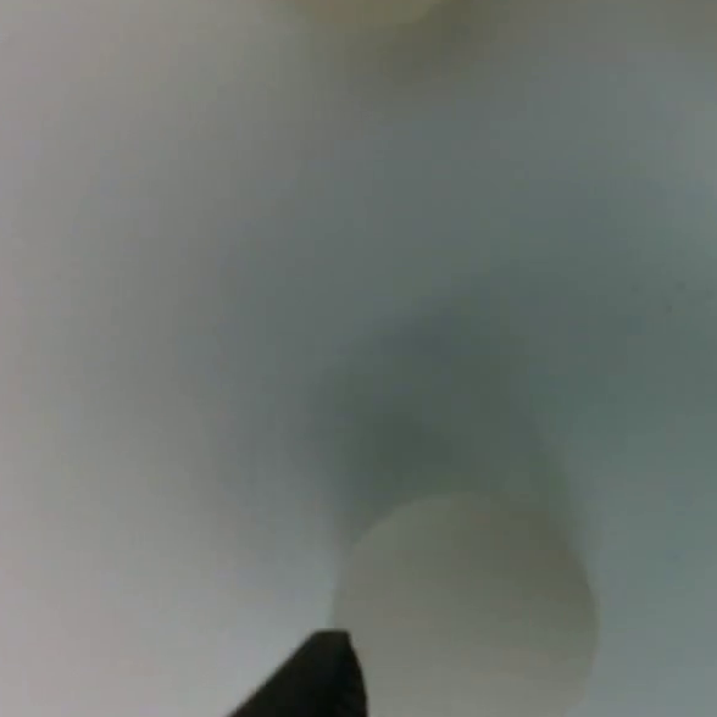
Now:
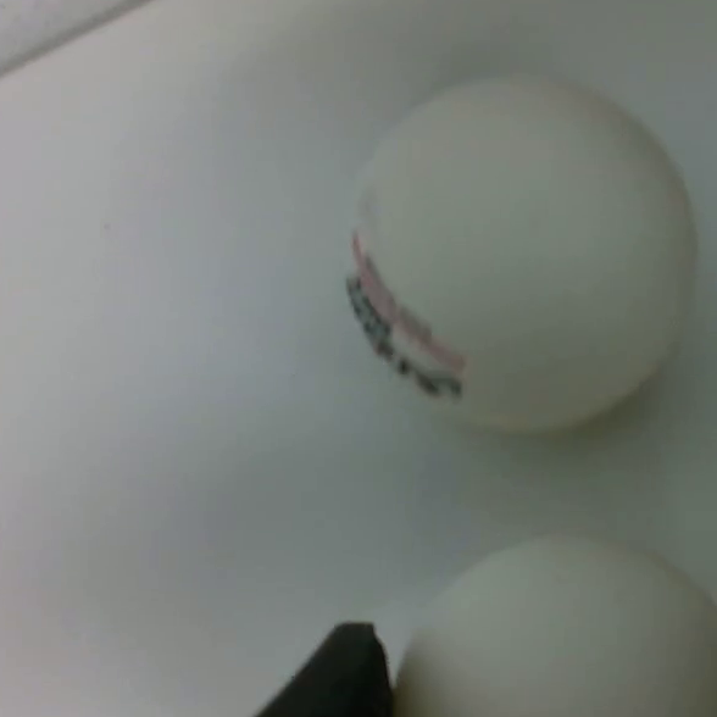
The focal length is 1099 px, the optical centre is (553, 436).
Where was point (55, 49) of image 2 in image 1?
out of view
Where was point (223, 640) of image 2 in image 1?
out of view
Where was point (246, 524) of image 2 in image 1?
out of view
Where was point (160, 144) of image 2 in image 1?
out of view
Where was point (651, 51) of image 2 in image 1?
out of view
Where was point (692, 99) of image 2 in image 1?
out of view
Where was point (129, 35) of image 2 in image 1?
out of view
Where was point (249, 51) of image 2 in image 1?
out of view
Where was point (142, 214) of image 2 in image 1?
out of view
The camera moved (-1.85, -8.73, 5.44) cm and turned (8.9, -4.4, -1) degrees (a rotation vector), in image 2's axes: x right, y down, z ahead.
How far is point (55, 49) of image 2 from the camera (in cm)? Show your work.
In image 1: out of view, so can't triangulate
Estimated depth ≈ 15.3 cm
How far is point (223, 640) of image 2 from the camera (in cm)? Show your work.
In image 1: out of view, so can't triangulate
Estimated depth ≈ 14.5 cm
